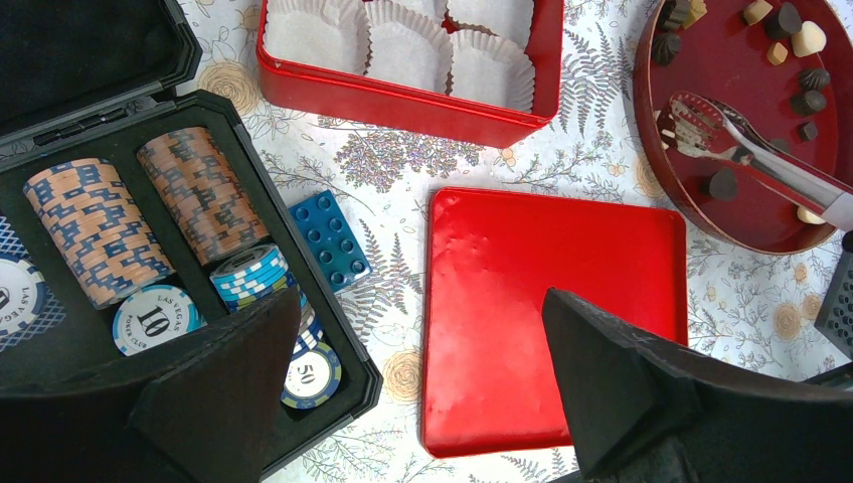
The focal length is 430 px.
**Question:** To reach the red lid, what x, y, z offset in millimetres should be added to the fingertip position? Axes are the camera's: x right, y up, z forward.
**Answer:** 66, -42, 197

